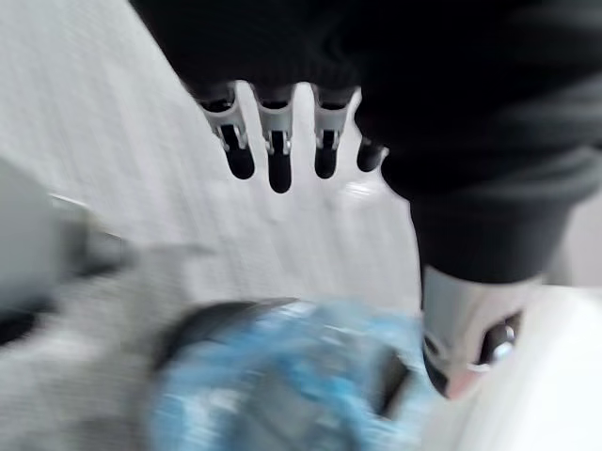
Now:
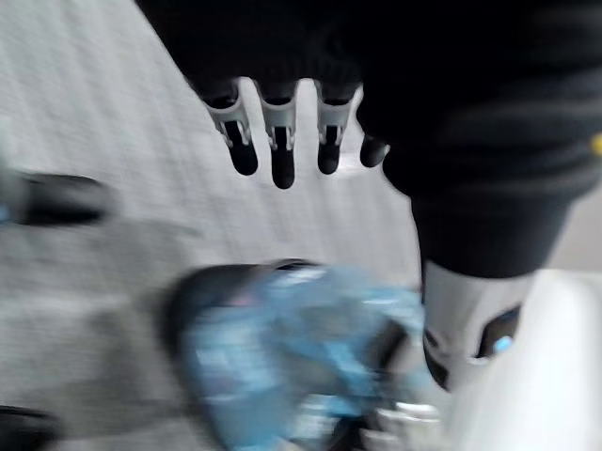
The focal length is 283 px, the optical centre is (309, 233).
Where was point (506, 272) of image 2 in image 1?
on the gripper
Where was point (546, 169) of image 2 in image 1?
on the gripper
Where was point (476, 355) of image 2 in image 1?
on the gripper
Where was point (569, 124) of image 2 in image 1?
on the gripper
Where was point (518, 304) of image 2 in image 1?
on the gripper
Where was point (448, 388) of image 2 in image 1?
on the gripper
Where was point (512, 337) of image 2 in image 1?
on the gripper
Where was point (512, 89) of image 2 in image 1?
on the gripper
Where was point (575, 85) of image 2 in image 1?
on the gripper
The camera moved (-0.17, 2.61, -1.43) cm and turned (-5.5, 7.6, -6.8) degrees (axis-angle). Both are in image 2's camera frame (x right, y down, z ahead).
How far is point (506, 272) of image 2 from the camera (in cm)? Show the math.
Same point in image 1: it moves with the camera, so can't triangulate
Depth by eye ≈ 5.8 cm
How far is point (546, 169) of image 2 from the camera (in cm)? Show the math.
Same point in image 1: it moves with the camera, so can't triangulate
Depth by eye ≈ 4.6 cm
